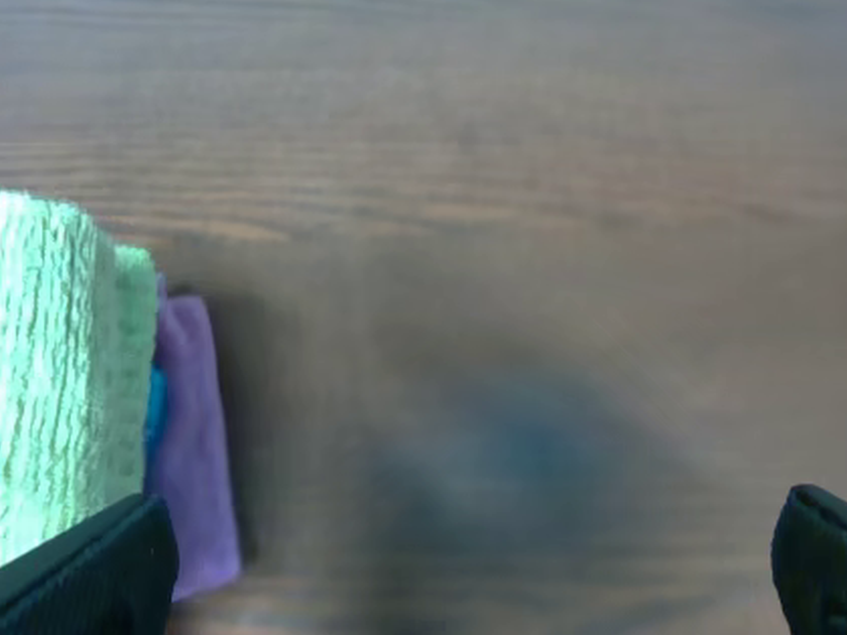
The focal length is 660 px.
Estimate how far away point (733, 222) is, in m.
0.351
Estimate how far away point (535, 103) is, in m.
0.403
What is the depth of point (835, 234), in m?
0.350
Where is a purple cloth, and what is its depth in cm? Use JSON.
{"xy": [190, 460], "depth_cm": 23.2}
